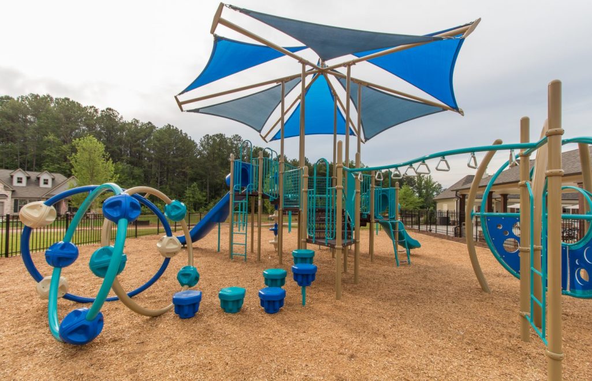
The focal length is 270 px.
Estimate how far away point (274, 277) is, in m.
4.375
